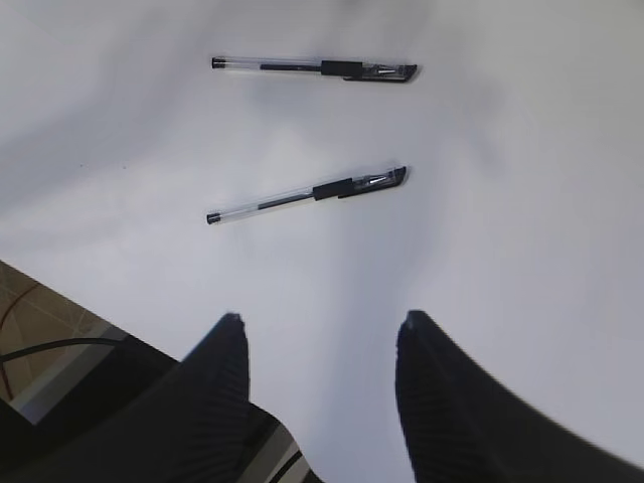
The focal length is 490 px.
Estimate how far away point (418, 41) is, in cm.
35.5
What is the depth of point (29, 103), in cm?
40.0
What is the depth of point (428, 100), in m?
0.35
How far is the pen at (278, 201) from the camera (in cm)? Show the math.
Physical size ≈ 15.0 cm
Edges: (207, 217), (405, 175)
Size in pixels = √((405 - 207)² + (217 - 175)²) = 202 px
Depth = focal length · physical size / size in pixels = 490 · 15.0 / 202 = 36.4 cm
